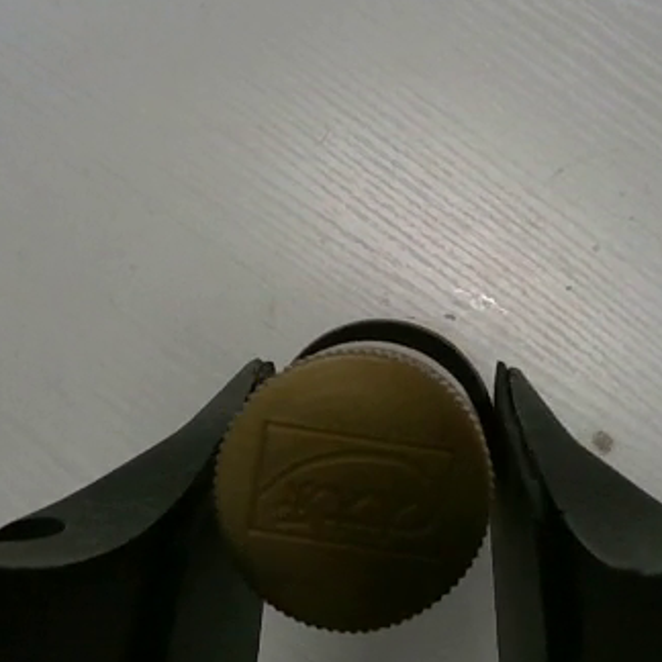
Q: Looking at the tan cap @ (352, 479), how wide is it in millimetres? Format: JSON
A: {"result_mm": 29}
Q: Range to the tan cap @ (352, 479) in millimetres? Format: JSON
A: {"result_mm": 83}
